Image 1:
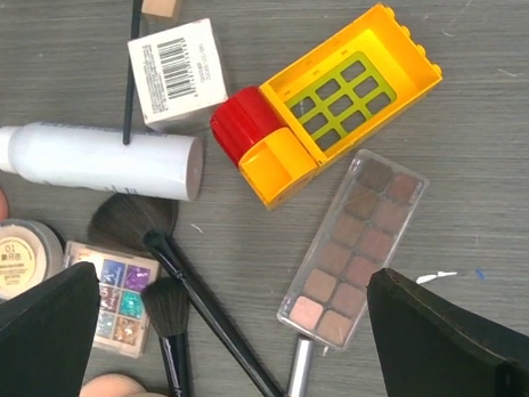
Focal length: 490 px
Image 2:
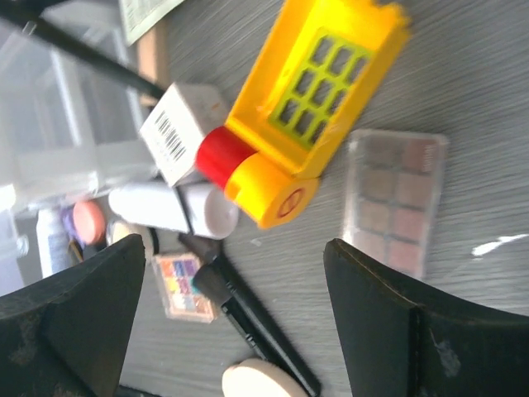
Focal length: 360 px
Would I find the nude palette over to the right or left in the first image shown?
Right
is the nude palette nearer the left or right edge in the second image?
Right
